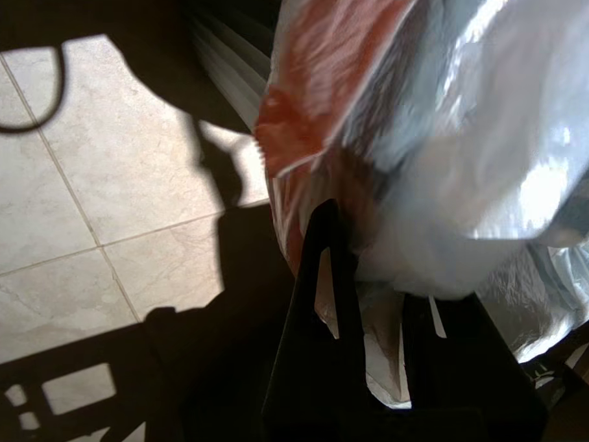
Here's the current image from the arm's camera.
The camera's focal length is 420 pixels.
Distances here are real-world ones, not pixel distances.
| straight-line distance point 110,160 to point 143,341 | 9.4 inches. |
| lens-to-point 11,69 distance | 12.2 inches. |
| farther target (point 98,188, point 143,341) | Point 143,341. |
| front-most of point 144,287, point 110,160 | Point 110,160. |
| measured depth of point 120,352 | 20.0 inches. |
